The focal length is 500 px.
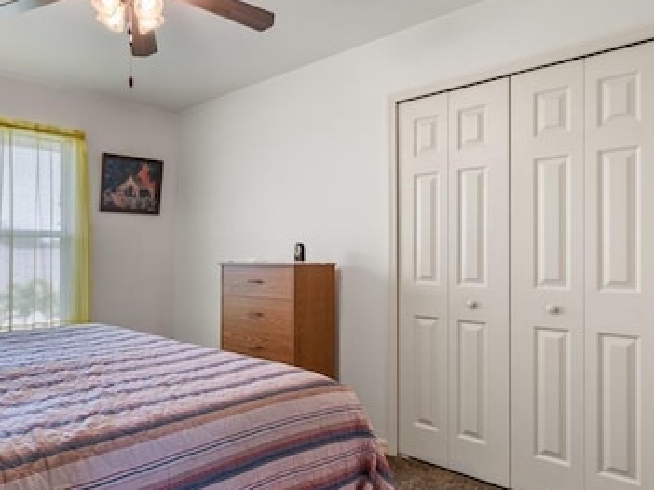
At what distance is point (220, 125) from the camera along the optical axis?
4160 mm

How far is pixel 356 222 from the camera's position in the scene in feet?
10.9

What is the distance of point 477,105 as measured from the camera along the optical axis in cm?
292

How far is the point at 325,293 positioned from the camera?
323 cm

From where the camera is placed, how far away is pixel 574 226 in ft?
8.60

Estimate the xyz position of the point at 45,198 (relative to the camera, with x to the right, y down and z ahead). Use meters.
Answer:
(-2.11, -0.36, 3.47)

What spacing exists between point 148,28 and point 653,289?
2.38m

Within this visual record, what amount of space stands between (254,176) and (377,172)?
3.58 ft

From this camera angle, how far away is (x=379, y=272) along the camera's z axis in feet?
10.5

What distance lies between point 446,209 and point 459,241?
0.62 feet

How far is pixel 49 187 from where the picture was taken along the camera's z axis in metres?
3.50

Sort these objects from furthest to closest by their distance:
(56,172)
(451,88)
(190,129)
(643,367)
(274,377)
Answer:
(190,129) > (56,172) > (451,88) > (643,367) > (274,377)

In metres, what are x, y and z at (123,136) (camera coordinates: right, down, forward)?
(-1.71, -0.91, 4.04)

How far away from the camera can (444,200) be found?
300 centimetres

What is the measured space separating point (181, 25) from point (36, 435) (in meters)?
2.43

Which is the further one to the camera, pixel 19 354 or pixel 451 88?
pixel 451 88

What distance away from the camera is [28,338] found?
241 cm

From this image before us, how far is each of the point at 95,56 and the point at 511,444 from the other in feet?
10.9

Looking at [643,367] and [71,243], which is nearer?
[643,367]

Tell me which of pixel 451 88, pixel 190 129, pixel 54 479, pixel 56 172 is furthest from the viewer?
pixel 190 129

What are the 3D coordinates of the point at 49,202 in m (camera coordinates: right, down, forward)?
(-2.09, -0.33, 3.49)

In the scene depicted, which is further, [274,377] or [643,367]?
[643,367]

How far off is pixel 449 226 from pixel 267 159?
1.50 m
